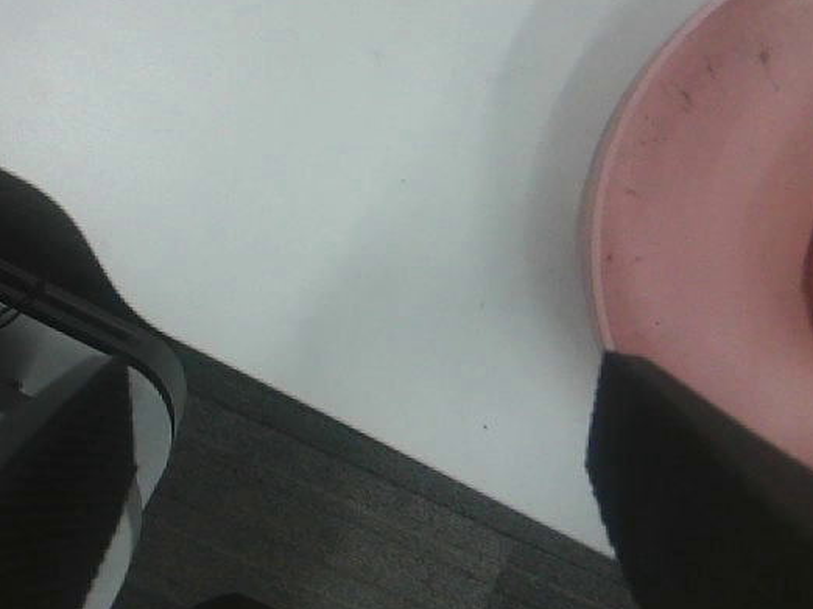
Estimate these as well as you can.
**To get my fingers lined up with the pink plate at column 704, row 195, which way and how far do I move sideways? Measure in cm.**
12.3 cm right

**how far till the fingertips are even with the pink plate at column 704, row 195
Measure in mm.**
Approximately 153 mm

